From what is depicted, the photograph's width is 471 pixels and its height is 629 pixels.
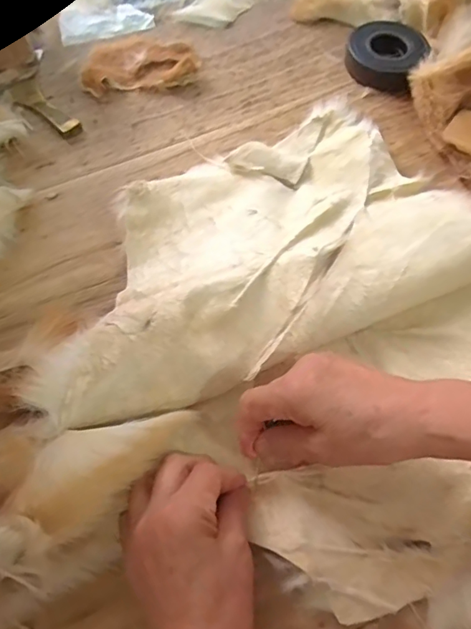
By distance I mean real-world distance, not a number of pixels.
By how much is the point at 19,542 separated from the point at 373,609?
0.720 ft

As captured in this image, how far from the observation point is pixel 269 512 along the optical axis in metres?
0.339

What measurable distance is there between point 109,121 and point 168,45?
0.116 m

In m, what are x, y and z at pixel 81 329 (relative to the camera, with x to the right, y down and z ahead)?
(-0.109, 0.010, 0.349)

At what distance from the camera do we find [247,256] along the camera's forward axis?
40.3 centimetres

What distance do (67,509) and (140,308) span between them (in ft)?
0.450

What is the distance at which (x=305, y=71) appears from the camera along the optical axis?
0.547 meters

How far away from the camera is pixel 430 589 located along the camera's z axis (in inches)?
12.51

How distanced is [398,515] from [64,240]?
35.0cm

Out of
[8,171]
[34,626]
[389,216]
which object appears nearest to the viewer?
[34,626]

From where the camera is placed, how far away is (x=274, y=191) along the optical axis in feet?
1.511

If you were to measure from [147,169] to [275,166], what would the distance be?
12.4 centimetres

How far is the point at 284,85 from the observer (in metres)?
0.535

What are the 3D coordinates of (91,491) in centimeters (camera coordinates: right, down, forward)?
(-8.3, 10.2, 28.6)

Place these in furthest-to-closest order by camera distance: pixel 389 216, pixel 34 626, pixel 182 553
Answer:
pixel 389 216, pixel 34 626, pixel 182 553

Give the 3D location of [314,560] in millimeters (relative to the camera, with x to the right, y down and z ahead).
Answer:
(51, 157, 316)

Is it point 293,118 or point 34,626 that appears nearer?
point 34,626

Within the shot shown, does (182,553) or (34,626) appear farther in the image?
(34,626)

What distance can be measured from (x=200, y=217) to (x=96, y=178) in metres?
0.113

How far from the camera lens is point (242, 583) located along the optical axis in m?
0.269

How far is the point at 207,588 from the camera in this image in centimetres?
26.1

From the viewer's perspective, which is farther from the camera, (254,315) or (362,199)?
(362,199)

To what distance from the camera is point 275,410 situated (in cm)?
31.4
